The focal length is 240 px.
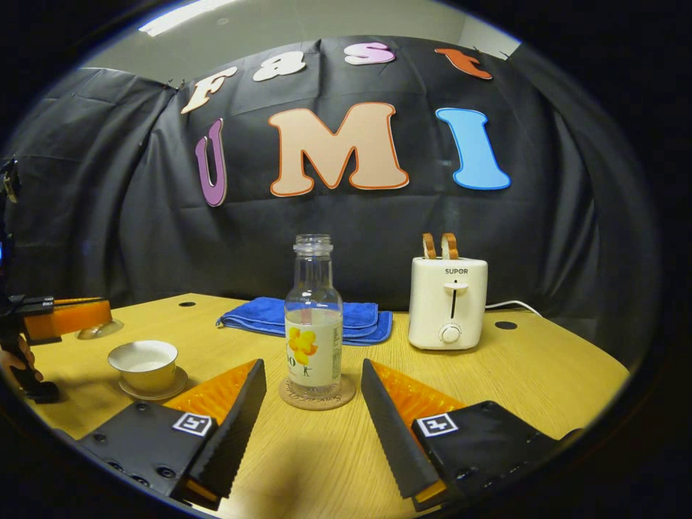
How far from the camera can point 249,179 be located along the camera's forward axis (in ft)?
2.15

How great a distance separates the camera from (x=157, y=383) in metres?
0.15

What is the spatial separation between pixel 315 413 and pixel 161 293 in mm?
1020

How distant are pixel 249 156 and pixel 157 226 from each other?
0.61 meters

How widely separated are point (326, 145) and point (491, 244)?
1.774 feet

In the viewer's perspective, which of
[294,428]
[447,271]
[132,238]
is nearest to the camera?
[294,428]

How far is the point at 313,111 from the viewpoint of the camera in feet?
1.85

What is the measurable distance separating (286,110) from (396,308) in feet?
2.53

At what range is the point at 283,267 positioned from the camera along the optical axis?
0.67m

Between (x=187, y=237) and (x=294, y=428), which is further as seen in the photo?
(x=187, y=237)

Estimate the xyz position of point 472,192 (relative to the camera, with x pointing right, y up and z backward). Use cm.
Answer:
(33.5, 19.9, -51.4)

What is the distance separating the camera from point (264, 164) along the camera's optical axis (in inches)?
24.91

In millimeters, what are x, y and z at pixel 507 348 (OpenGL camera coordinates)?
(302, -178, -315)

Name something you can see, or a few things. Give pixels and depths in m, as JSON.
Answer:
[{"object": "teacup", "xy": [144, 364], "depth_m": 0.179}]

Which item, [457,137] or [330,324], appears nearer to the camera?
[330,324]

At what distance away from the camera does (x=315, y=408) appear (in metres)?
0.20

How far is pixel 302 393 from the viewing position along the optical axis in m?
0.22

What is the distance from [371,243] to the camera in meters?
0.59
